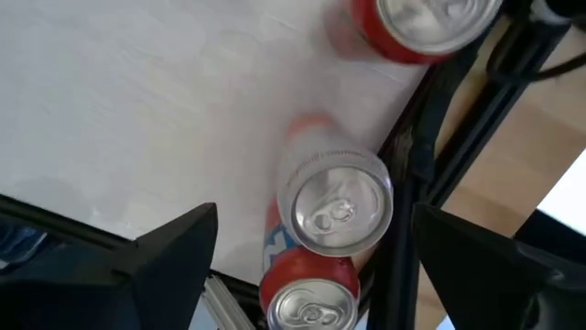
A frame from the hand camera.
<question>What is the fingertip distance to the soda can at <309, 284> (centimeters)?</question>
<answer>7.9</answer>
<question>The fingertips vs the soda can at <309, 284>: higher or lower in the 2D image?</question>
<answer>higher</answer>
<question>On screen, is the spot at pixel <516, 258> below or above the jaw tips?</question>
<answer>below</answer>
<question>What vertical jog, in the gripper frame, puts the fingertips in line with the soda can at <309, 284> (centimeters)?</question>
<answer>down by 6.9</answer>
